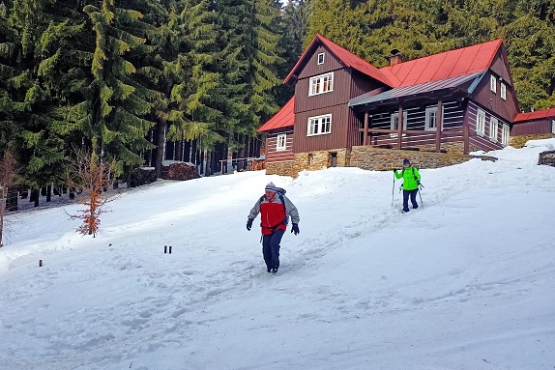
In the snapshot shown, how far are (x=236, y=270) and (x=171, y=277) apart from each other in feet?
4.21

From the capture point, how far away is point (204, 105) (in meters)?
31.5

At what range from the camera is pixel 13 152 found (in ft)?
65.4

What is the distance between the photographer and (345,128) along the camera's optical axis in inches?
944

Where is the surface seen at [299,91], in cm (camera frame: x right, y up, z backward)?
(136, 587, -2670)

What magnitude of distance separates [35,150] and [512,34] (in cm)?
3536

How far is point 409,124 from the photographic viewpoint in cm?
2465

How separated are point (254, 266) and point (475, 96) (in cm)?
1933

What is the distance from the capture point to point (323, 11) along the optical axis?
38.9 metres

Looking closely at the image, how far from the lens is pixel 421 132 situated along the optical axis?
77.0 feet

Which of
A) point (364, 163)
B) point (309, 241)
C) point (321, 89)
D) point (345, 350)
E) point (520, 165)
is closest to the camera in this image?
point (345, 350)

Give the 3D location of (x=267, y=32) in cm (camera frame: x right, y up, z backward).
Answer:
(-88, 1329, -3708)

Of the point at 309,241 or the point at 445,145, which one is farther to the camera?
the point at 445,145

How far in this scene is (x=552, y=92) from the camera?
33.8 metres

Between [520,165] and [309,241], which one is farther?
[520,165]

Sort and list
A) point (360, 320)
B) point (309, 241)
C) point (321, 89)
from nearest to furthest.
point (360, 320) → point (309, 241) → point (321, 89)

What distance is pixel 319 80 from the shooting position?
25.8m

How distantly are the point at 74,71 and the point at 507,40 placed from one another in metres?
32.1

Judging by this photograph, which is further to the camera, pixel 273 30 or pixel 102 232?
pixel 273 30

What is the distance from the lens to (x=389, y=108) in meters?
24.4

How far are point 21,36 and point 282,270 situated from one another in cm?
2095

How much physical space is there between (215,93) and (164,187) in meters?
9.99

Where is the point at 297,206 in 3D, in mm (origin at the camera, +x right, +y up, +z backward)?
(717, -768, -15407)
